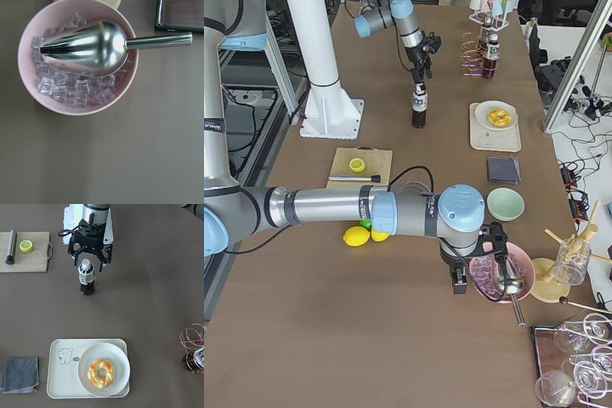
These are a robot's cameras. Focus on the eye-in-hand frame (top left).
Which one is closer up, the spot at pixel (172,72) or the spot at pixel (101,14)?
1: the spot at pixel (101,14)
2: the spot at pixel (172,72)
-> 1
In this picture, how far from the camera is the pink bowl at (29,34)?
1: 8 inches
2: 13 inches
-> 2
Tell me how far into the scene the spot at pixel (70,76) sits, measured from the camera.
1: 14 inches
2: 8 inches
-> 1
